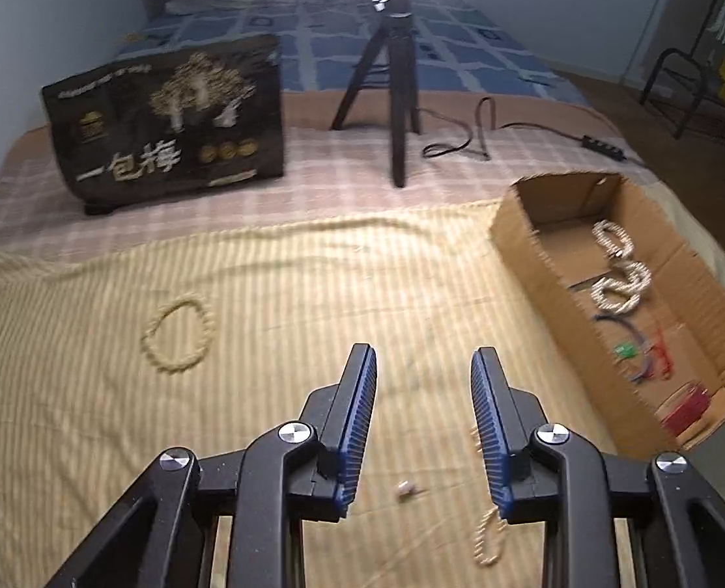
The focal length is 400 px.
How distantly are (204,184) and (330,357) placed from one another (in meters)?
0.218

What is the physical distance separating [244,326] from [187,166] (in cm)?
17.4

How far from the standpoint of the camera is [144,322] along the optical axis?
0.933 ft

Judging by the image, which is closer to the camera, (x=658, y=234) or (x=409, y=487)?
(x=409, y=487)

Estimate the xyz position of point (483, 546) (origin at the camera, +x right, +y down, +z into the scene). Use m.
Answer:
(0.068, 0.161, 0.208)

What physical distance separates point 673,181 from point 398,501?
1520 mm

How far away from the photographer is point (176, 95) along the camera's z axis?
0.297m

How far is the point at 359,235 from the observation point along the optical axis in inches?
13.75

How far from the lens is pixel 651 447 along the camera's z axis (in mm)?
203

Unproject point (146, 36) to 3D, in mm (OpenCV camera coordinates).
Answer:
(-558, -596, 725)

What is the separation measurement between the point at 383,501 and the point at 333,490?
0.592 feet

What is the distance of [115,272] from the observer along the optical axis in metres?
0.305

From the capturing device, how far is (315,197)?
0.382 m

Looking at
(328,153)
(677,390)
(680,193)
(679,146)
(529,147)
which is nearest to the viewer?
(677,390)

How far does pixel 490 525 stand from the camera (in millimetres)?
216

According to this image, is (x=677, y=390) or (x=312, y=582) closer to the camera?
(x=312, y=582)

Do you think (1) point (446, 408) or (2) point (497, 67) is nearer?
(1) point (446, 408)

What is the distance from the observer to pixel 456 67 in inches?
26.00

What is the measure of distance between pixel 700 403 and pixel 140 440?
38.4 cm

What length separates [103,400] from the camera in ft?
0.798

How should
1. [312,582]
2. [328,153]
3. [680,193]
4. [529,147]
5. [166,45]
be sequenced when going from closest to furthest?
[312,582] → [328,153] → [529,147] → [166,45] → [680,193]

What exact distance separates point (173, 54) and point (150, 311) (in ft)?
0.695

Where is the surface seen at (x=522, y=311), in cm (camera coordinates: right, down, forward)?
(13.1, 1.6, 31.4)
